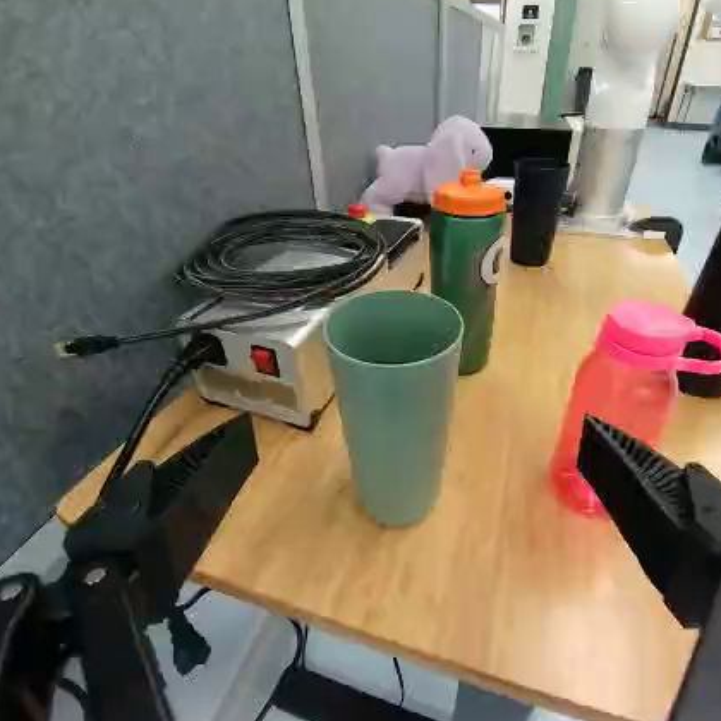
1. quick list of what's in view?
A green cup, a green bottle with an orange cap, a pink bottle, a black cup, a lilac plush toy and a metal box with a coiled black cable, all on a wooden table.
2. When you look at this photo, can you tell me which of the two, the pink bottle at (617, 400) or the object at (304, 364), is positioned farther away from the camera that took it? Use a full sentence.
Measured from the camera, the farther of the pink bottle at (617, 400) and the object at (304, 364) is the object at (304, 364).
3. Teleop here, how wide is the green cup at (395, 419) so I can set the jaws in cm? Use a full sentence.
The true width of the green cup at (395, 419) is 7.0 cm.
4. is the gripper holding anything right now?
No, it's empty.
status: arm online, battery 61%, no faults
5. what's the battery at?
The battery is at 61%.
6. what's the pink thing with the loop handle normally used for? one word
Drinking
